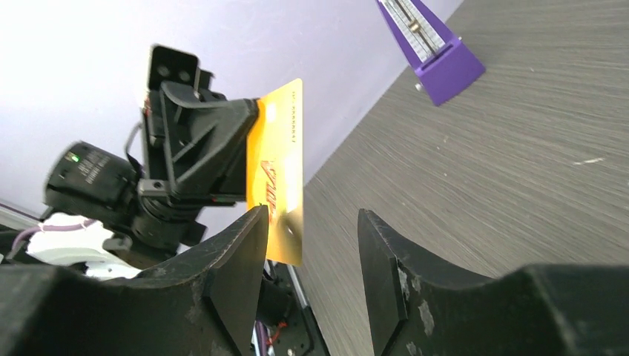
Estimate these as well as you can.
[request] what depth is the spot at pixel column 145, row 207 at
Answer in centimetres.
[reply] approx. 27.1 cm
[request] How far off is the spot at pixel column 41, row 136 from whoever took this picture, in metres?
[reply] approx. 0.596 m
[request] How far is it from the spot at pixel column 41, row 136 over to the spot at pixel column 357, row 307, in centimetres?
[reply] approx. 64.7 cm
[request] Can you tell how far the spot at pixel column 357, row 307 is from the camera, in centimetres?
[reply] approx. 43.9 cm
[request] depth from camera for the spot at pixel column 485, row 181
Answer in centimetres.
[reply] approx. 40.1 cm
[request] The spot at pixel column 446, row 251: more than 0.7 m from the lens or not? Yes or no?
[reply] no
